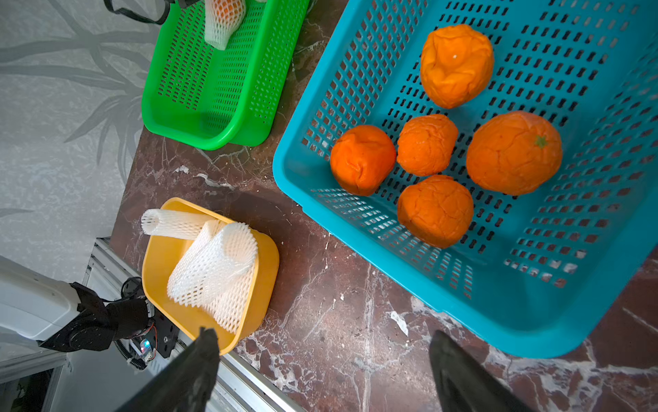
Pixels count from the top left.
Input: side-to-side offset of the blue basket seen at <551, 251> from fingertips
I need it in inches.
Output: right: 7 in
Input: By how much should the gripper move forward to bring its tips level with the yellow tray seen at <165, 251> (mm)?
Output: ~275 mm
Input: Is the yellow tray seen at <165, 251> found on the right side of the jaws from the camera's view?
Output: no
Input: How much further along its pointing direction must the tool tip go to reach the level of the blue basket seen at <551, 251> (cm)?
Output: ~9 cm
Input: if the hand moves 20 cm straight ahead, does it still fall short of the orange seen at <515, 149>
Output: no
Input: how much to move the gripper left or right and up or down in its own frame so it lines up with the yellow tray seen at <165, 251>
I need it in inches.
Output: left: 11 in; down: 6 in
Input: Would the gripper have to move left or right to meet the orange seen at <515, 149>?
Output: right
